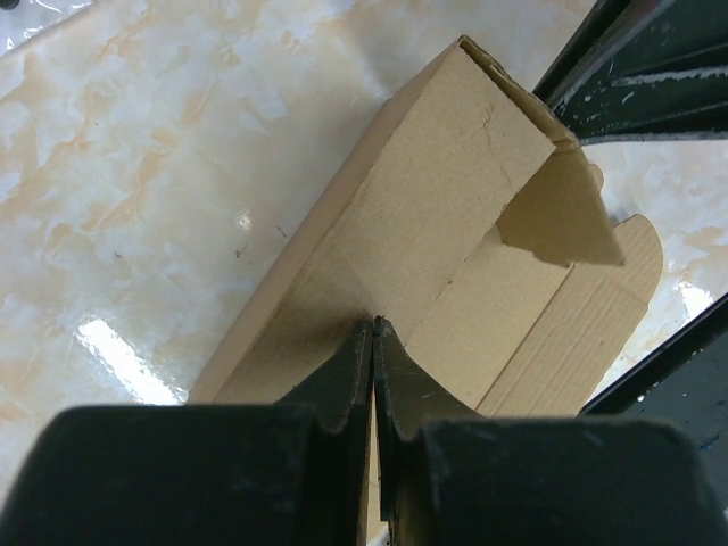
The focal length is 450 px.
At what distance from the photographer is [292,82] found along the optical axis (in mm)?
209

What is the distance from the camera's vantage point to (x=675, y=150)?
0.850 feet

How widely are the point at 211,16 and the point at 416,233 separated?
0.471 ft

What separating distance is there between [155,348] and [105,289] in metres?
0.036

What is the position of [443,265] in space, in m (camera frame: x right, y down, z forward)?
(0.025, -0.003, 0.150)

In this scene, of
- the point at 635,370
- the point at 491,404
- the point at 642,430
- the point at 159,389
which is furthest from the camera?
the point at 635,370

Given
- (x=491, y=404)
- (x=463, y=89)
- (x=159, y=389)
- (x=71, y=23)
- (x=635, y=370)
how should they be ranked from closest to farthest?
(x=463, y=89), (x=71, y=23), (x=159, y=389), (x=491, y=404), (x=635, y=370)

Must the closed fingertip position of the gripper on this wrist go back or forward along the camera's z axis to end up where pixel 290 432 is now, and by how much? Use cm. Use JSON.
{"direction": "back", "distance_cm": 11.5}

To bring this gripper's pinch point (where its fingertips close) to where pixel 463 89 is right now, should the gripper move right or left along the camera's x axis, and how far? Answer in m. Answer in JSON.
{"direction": "right", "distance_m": 0.028}

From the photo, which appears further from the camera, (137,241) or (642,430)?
(137,241)

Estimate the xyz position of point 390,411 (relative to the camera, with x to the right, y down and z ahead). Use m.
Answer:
(0.004, 0.023, 0.076)

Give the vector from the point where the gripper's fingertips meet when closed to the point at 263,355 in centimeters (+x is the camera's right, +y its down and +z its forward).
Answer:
(-3.4, 0.6, -1.0)

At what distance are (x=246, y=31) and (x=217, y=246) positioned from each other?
0.100 meters

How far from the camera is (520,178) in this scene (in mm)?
149

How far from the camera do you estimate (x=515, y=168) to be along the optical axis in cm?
14.8

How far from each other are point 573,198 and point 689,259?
0.551 ft

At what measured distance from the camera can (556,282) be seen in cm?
25.4

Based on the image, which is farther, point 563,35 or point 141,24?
point 563,35

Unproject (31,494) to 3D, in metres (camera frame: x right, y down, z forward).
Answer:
(-0.023, 0.015, 0.030)

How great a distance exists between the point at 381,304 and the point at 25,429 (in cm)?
18.9

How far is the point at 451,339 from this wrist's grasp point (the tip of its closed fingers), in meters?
0.108

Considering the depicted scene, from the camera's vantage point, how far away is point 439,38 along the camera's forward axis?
8.64 inches

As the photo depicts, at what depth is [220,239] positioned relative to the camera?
0.700 ft

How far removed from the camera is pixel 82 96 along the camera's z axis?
0.191 m

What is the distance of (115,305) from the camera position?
8.19 inches

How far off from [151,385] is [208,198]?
0.315 feet

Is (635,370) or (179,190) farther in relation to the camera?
(635,370)
